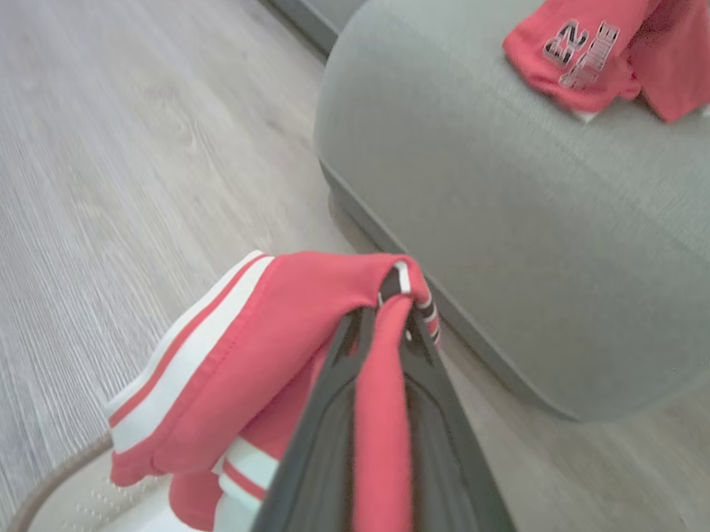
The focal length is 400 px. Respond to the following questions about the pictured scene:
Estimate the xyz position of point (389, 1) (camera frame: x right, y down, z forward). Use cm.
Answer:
(3.9, -30.7, 44.9)

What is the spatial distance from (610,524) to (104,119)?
3.183 feet

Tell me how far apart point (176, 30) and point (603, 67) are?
2.958ft

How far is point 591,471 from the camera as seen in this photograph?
0.516 m

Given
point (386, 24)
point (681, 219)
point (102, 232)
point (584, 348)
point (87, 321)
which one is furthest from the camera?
point (102, 232)

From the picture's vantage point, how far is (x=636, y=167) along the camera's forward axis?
0.325m

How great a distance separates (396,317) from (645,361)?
368 mm

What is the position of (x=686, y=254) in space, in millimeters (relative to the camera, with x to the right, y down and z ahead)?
(274, -10, 302)

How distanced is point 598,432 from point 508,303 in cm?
30.9

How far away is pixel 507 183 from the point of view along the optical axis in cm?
36.5

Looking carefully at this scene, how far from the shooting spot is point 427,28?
413mm

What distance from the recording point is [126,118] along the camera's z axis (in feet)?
2.314

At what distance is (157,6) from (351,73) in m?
0.735

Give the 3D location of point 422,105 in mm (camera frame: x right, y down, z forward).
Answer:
(70, -168, 409)

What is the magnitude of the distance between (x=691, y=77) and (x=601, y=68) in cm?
9.1

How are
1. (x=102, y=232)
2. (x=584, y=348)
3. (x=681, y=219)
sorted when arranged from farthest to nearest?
(x=102, y=232) → (x=584, y=348) → (x=681, y=219)

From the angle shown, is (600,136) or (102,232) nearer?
(600,136)

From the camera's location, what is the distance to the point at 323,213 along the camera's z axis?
2.221ft

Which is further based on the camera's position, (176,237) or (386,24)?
(176,237)

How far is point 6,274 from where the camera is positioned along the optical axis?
0.513 meters

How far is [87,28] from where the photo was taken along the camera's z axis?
828mm

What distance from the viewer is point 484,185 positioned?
38.5 centimetres

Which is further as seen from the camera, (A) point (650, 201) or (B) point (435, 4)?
(B) point (435, 4)
